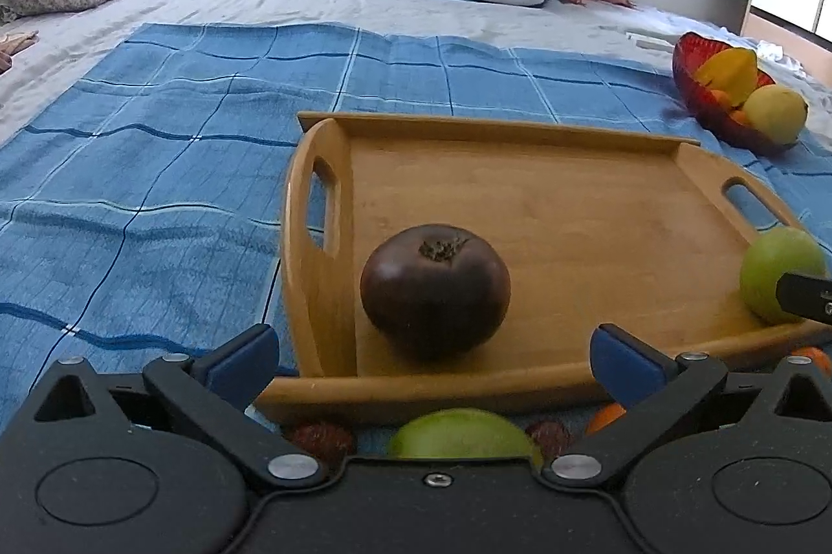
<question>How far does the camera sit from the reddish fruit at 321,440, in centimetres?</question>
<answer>The camera is separated from the reddish fruit at 321,440 by 16.0 centimetres.</answer>
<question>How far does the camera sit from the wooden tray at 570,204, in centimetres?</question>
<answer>The camera is separated from the wooden tray at 570,204 by 33.4 centimetres.</answer>
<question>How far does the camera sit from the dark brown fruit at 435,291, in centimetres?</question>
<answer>The camera is separated from the dark brown fruit at 435,291 by 18.8 centimetres.</answer>
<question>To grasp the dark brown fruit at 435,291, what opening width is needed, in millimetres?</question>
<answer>The dark brown fruit at 435,291 is roughly 59 millimetres across.</answer>
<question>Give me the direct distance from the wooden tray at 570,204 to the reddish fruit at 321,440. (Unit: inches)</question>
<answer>The vector from the wooden tray at 570,204 to the reddish fruit at 321,440 has a length of 9.4 inches.</answer>
